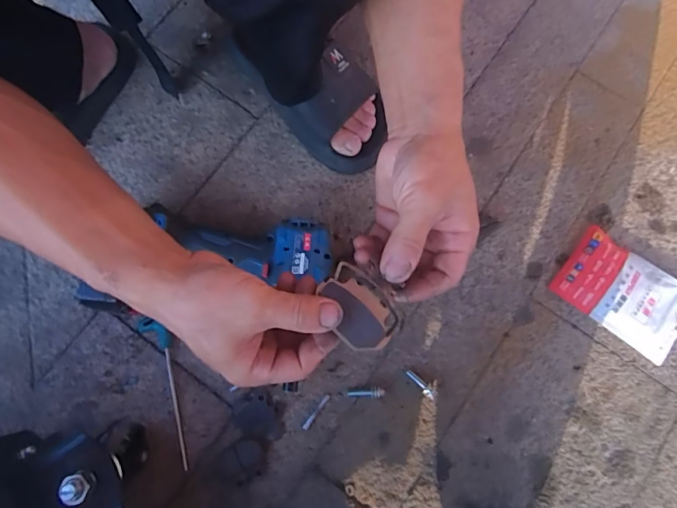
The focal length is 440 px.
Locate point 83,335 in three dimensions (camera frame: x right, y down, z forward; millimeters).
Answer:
(-290, 93, 500)

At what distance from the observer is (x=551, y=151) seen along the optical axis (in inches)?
21.89

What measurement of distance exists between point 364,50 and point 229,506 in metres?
0.571

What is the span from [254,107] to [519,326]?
1.390 ft

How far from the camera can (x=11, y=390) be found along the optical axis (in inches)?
18.87

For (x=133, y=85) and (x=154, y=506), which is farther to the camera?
(x=133, y=85)

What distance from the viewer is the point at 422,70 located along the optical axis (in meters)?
0.312

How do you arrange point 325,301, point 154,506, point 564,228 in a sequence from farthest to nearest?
point 564,228 > point 154,506 > point 325,301

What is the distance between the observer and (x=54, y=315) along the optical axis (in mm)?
504

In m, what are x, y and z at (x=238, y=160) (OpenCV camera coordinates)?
(-0.126, -0.118, 0.554)

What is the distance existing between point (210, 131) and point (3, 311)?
12.49 inches

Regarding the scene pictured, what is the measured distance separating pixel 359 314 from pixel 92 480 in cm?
28.6

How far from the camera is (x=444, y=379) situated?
492mm

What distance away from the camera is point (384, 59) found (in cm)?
32.9

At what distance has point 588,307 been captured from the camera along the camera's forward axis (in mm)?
509

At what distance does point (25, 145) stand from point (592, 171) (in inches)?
22.95

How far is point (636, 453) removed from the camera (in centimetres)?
47.3

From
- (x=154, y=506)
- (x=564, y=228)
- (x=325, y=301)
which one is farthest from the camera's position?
(x=564, y=228)

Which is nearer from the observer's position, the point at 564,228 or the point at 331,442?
the point at 331,442

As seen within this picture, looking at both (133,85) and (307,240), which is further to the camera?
(133,85)

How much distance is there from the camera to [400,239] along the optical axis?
0.293 m

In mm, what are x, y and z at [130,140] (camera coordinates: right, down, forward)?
(-264, -144, 558)
